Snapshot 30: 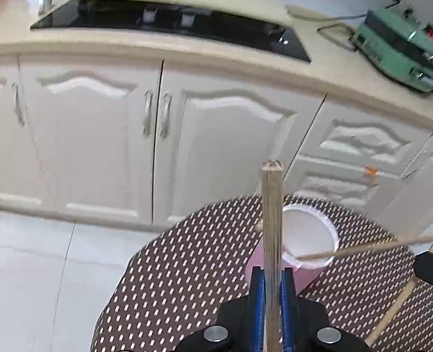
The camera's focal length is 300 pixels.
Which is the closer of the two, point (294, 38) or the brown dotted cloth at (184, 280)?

brown dotted cloth at (184, 280)

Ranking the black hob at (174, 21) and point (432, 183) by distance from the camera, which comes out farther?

point (432, 183)

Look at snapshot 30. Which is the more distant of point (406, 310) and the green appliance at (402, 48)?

green appliance at (402, 48)

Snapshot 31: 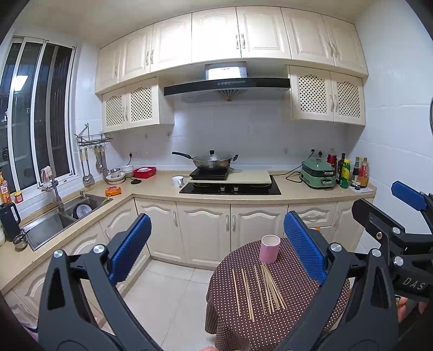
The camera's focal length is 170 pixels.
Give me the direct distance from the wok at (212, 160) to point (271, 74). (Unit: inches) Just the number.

36.1

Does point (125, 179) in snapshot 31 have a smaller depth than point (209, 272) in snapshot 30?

no

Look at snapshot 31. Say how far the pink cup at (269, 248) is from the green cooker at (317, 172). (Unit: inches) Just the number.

31.2

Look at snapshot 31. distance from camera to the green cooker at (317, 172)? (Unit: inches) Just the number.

42.8

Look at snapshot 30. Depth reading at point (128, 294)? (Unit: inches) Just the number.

12.9

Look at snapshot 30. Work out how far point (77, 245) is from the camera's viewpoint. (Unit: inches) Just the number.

42.1

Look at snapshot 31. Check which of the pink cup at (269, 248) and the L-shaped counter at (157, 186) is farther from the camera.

L-shaped counter

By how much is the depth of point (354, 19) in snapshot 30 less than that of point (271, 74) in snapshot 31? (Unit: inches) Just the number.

10.0

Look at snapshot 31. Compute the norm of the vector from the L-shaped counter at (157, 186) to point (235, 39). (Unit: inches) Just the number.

52.9

